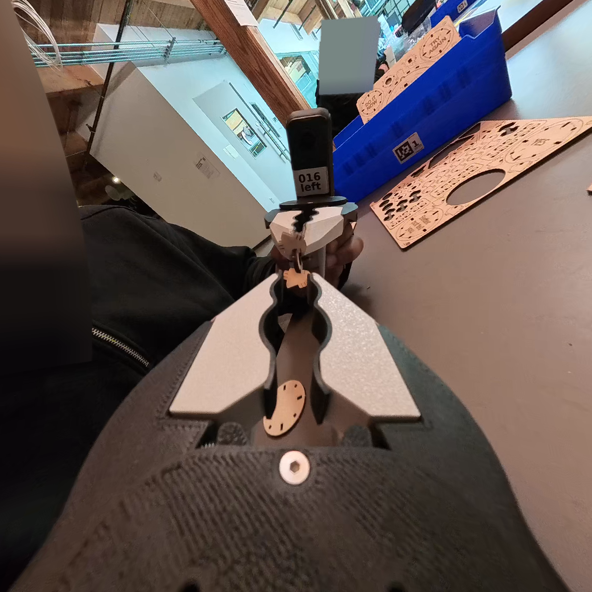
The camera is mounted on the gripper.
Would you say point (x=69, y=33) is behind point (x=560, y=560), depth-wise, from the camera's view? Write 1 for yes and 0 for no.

1

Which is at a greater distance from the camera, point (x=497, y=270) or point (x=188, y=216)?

Point (x=188, y=216), I'd say.

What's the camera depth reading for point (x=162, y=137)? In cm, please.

About 383.8 cm from the camera.

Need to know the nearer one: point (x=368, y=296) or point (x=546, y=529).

Pretty sure it's point (x=546, y=529).

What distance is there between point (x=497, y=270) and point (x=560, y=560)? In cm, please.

~15.6 cm

